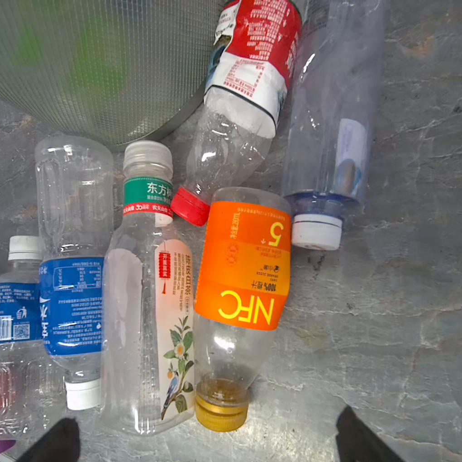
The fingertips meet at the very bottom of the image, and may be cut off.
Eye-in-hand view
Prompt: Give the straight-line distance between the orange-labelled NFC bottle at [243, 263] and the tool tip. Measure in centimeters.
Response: 12 cm

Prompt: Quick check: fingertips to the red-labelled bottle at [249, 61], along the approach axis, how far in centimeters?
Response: 18 cm

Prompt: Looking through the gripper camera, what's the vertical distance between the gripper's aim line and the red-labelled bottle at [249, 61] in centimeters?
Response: 11 cm up

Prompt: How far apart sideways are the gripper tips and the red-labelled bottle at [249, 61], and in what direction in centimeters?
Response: 3 cm right

